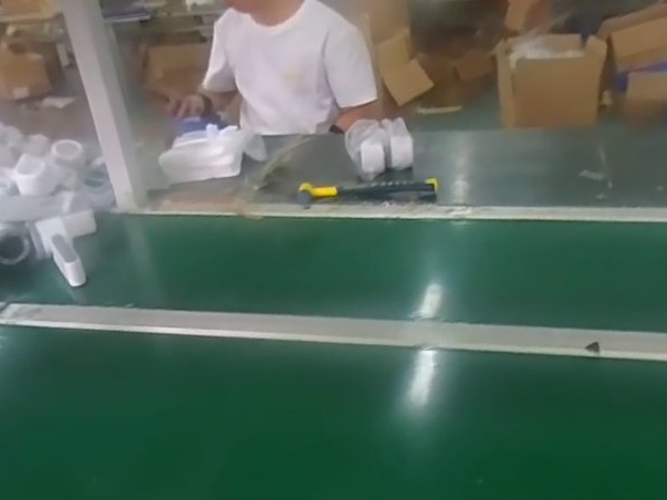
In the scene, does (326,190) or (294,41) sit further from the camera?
(294,41)

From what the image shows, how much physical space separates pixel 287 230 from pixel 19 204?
59.5cm

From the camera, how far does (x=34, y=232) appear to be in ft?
3.336

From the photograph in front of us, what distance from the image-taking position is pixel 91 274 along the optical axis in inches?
46.49

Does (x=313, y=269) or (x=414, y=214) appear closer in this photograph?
(x=414, y=214)

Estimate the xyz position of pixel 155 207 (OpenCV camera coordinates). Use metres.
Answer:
(-0.321, -0.077, 1.183)

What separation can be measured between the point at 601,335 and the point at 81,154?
0.973 metres

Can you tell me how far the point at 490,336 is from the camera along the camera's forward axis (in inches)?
31.14

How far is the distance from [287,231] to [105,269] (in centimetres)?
45.0

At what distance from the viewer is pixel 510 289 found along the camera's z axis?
4.786 feet

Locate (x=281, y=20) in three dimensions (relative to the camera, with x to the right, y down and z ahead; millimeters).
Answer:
(-132, -588, 1657)

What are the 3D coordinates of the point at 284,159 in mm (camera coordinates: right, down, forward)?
(-101, -188, 1352)

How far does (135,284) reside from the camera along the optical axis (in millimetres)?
1238

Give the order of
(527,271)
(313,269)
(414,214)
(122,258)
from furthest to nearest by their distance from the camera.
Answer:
(313,269) > (527,271) > (122,258) > (414,214)

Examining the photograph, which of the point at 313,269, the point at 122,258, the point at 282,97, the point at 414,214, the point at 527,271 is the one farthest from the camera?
the point at 282,97

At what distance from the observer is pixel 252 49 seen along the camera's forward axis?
1.709 meters

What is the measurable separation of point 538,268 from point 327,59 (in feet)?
2.527

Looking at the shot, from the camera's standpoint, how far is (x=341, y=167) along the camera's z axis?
142.6 centimetres

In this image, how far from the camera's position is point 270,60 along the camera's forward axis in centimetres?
171.3

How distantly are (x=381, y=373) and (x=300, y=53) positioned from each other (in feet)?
3.310

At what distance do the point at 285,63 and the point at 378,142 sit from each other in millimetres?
623

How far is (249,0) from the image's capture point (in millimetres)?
1638
